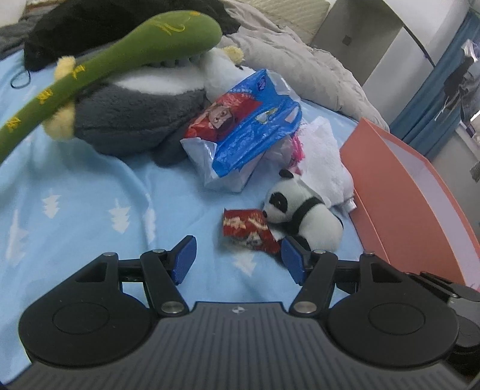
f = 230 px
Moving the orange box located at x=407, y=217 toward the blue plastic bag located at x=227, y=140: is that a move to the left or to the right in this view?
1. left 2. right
1
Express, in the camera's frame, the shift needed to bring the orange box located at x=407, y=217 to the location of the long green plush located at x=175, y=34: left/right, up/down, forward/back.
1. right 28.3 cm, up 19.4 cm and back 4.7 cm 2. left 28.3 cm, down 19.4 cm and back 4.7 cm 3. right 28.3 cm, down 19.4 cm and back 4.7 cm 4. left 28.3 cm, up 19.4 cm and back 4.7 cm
4
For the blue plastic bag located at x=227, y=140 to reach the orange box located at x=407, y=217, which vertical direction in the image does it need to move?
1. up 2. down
2
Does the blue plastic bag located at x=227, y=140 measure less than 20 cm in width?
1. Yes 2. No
1
